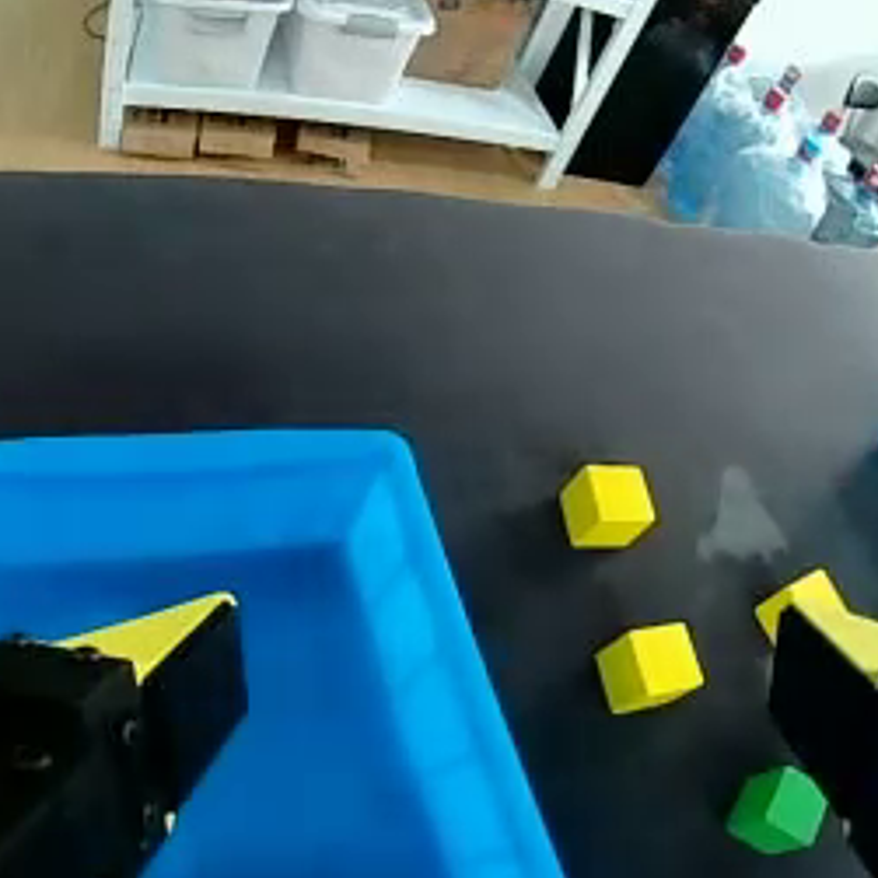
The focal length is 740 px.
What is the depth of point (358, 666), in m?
0.257
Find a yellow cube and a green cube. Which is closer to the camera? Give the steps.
Yellow cube: at (606, 498), depth ≈ 32.7 cm
Green cube: at (778, 813), depth ≈ 24.6 cm
Comparison: 24.6 < 32.7
Closer: green cube
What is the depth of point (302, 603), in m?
0.265
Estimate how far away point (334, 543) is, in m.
0.283
